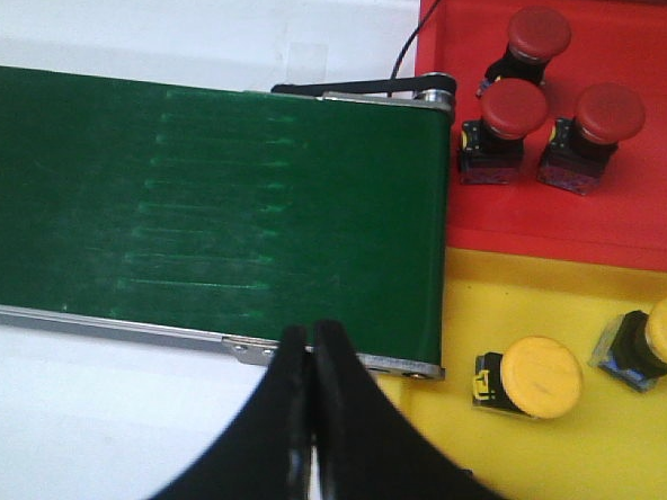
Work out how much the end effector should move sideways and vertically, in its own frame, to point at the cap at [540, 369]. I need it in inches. Right: 4.2 inches / down: 3.5 inches.
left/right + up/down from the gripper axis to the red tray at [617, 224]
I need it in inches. Right: 7.9 inches / down: 2.5 inches.
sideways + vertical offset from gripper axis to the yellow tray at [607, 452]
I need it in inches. Right: 6.6 inches / down: 6.5 inches.
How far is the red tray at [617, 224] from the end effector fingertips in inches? 12.9 inches.
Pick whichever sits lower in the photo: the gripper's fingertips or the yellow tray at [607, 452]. The yellow tray at [607, 452].
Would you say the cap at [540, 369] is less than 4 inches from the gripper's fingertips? No.
